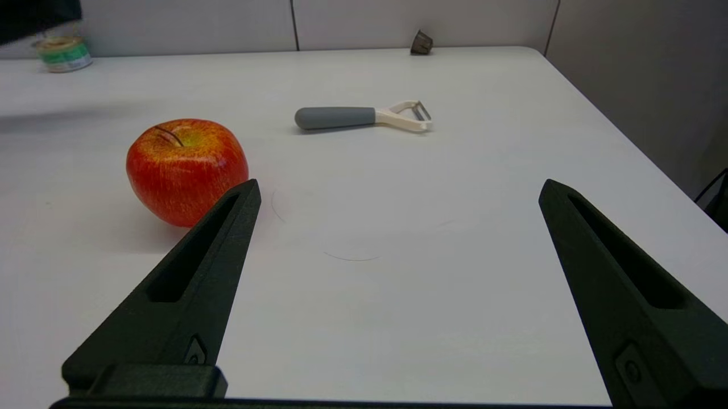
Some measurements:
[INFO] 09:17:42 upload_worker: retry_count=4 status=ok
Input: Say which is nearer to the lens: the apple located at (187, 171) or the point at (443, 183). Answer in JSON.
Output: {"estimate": "apple located at (187, 171)"}
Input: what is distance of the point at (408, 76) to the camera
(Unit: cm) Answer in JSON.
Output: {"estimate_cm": 54.2}
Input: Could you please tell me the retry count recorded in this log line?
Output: The recorded retry count is 4.
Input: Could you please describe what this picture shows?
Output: A dark two-fingered gripper is held over a white table with a red apple, a peeler with a grey handle, a small dark object and a can-like container near the back edge.
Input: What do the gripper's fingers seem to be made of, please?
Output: Dark, hard plastic, it seems
